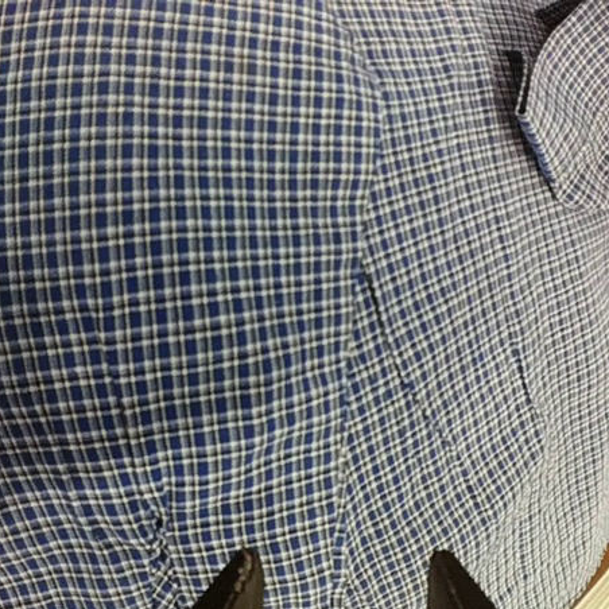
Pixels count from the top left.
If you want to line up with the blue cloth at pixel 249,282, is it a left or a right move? left
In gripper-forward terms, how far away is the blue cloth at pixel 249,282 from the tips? about 58 mm
